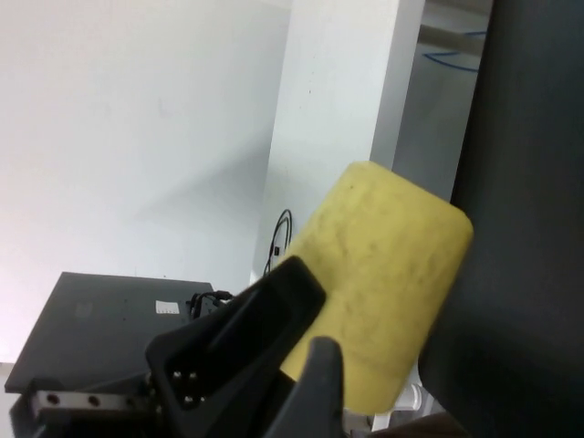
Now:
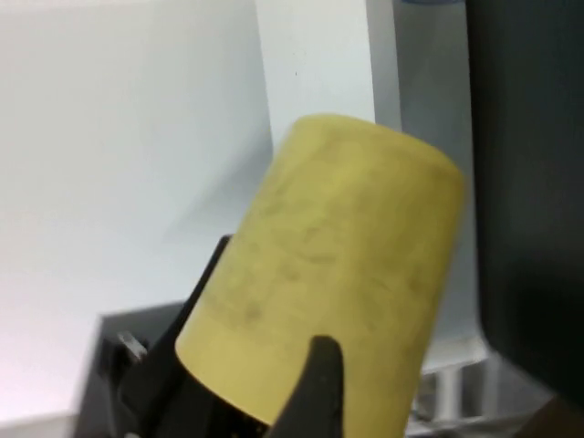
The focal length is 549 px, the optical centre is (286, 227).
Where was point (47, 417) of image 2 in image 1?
out of view
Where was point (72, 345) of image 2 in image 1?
[22, 296]
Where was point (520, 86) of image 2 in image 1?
[506, 153]
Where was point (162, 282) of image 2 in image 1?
[128, 257]
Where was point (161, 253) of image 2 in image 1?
[134, 228]
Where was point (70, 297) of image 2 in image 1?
[34, 248]
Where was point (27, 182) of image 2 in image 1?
[24, 126]
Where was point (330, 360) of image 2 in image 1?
on the gripper
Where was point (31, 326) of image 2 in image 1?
out of view
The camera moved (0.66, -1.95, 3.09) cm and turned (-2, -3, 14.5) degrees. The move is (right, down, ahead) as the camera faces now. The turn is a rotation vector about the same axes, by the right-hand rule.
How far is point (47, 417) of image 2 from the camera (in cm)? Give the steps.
Match in image 1: out of view, so can't triangulate
Depth by eye ≈ 120.8 cm
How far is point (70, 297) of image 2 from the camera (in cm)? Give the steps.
Match in image 1: (34, 248)
Lens distortion: small
Corrected for the turn = (34, 248) rotated by (2, 3, -14.5) degrees = (79, 286)
Parallax in y = 286 - 297 = -11 px
Pixels from centre = 286 - 227 = 59 px
Depth = (focal length · move down - pixels from centre · move ahead) / parallax = (549 · (-1.95) - 59 · 3.09) / (-11) = (-1070.55 - 182.31) / (-11) = -1252.86 / (-11) = 113.9 cm
